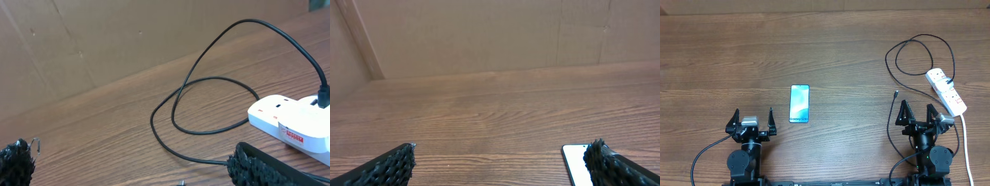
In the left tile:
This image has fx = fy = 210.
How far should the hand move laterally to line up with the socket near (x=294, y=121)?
18.2 centimetres to the right.
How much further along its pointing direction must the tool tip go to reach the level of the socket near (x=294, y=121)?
12.0 centimetres.
